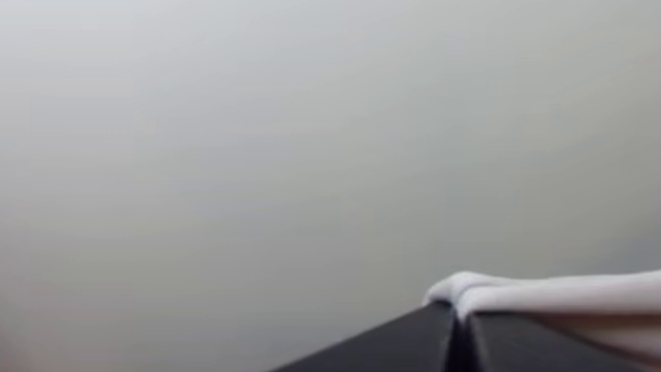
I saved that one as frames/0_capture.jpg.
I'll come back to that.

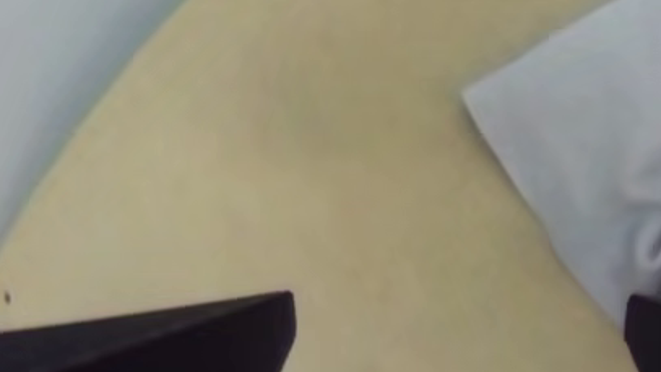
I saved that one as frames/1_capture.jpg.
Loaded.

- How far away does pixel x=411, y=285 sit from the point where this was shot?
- 20.6 centimetres.
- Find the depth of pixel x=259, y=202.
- 23.7 centimetres.
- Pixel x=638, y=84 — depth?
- 18.4 centimetres.
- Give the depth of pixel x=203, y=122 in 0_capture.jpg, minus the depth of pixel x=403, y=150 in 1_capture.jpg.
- 48.8 centimetres.
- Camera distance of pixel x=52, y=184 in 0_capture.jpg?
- 69.8 centimetres.
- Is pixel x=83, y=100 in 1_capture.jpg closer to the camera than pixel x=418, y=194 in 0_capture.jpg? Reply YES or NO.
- YES.
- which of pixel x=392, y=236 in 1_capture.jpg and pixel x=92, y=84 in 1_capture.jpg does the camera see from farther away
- Pixel x=92, y=84 in 1_capture.jpg.
